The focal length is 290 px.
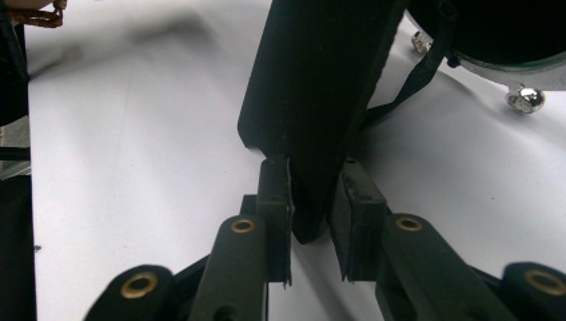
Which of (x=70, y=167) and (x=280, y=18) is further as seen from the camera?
(x=70, y=167)

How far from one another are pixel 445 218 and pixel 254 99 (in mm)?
89

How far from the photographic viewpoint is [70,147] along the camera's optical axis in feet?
0.535

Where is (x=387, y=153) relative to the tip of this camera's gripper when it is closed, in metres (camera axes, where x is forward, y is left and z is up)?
(0.014, -0.037, 0.010)

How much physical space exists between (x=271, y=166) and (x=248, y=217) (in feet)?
0.085

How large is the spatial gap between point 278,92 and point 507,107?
106 millimetres

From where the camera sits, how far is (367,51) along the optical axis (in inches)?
2.85

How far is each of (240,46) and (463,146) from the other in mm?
141

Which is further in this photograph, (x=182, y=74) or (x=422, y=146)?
(x=182, y=74)

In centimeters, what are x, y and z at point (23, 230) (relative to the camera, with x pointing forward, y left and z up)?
(22.1, 19.9, -5.4)

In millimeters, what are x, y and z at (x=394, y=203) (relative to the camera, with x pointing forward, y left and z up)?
(113, -44, -17)

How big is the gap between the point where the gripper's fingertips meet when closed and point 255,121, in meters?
0.033

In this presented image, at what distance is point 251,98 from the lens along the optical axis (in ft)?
0.423

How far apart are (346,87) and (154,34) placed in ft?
0.634

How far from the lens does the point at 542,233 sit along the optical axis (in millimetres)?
98

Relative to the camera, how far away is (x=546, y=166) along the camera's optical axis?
0.364 feet

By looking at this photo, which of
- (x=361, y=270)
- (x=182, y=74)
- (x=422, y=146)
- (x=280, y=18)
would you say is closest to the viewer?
(x=361, y=270)

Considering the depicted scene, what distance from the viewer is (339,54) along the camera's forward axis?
0.261 ft

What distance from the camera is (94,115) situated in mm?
176

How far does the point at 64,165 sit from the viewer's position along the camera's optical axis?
0.513ft

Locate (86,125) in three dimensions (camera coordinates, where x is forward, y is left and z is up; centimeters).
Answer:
(17.2, 11.7, 2.1)

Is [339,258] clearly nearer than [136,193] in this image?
Yes

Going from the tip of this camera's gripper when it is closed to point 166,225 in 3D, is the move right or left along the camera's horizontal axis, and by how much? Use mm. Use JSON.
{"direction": "left", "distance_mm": 59}

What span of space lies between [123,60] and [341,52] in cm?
18.3

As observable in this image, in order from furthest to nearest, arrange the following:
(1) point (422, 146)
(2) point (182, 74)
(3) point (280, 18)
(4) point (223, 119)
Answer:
1. (2) point (182, 74)
2. (4) point (223, 119)
3. (1) point (422, 146)
4. (3) point (280, 18)

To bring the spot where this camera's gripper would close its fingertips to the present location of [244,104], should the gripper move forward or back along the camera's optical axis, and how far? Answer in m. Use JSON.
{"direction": "forward", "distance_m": 0.022}

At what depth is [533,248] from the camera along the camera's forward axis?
0.096 metres
